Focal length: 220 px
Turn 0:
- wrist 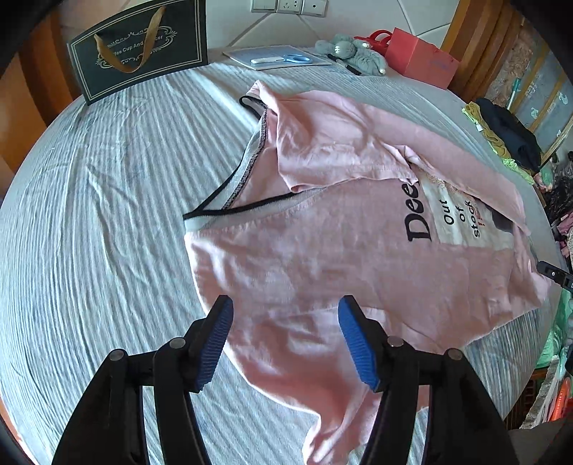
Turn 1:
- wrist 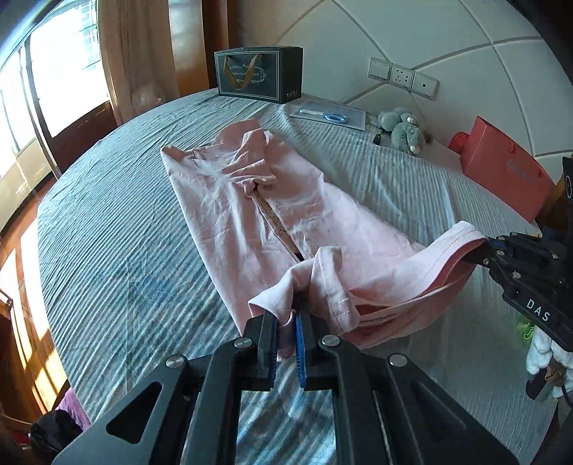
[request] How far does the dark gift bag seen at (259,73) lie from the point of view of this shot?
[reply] about 19.8 inches
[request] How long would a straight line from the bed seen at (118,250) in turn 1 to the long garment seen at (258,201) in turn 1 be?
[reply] about 8.3 inches
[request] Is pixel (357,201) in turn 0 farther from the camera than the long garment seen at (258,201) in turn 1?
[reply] no
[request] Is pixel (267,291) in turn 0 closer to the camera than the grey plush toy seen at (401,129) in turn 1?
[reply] yes
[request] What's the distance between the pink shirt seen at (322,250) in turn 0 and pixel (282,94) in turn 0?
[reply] about 9.7 inches
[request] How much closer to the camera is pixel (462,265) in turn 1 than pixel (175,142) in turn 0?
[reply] 3.4 inches
